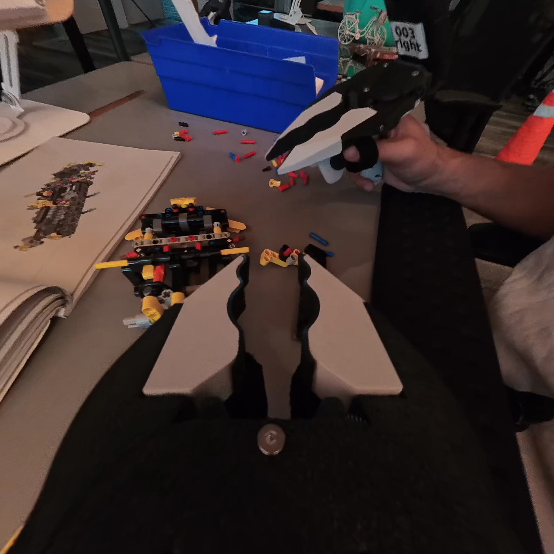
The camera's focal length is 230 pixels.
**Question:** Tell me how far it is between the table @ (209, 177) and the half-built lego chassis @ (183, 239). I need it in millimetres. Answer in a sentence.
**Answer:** From the table @ (209, 177) to the half-built lego chassis @ (183, 239) it is 150 millimetres.

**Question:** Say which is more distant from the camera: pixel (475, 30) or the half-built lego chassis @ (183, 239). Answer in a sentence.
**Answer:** Comparing pixel (475, 30) with the half-built lego chassis @ (183, 239), the object at greater depth is pixel (475, 30).

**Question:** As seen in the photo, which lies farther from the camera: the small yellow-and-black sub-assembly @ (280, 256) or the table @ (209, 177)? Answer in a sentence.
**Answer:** Ranking the small yellow-and-black sub-assembly @ (280, 256) and the table @ (209, 177) by depth, the farther comes out as the table.

